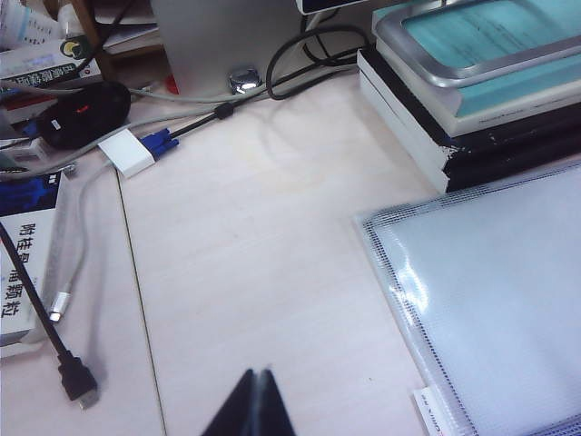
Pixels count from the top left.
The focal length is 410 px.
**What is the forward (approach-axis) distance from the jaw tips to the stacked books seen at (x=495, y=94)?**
34.9 cm

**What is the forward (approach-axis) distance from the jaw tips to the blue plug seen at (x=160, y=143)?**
40.0 cm

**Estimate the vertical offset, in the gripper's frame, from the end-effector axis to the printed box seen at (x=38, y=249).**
down by 13.2 cm

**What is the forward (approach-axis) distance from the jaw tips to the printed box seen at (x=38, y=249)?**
25.7 cm

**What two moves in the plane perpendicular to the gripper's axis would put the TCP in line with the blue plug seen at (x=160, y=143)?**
left by 15.6 cm; down by 7.7 cm

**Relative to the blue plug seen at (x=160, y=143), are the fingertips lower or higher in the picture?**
lower

